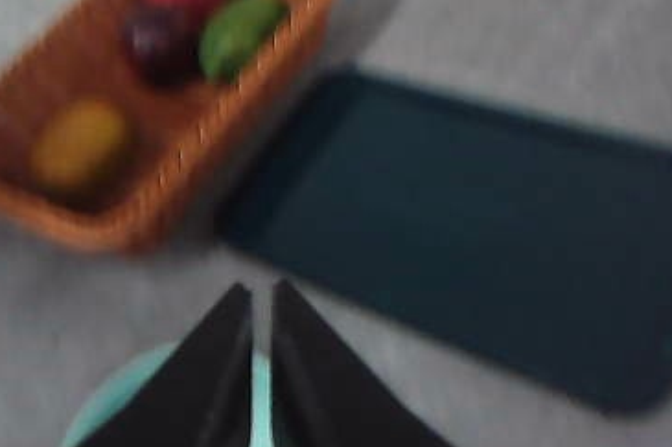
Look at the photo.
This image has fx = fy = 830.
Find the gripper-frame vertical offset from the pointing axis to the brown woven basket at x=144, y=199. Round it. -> Down by 15 centimeters.
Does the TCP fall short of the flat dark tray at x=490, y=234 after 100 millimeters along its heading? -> Yep.
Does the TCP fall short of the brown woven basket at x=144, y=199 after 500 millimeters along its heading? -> Nope.
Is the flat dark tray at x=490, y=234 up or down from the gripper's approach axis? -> Down.
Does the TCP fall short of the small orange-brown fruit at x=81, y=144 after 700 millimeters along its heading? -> Nope.
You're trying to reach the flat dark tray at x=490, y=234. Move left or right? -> Right.
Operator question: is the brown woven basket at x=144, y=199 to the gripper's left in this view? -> Yep.
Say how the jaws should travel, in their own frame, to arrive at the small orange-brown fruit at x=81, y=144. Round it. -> Left by 11 centimeters, down by 14 centimeters and forward by 37 centimeters.
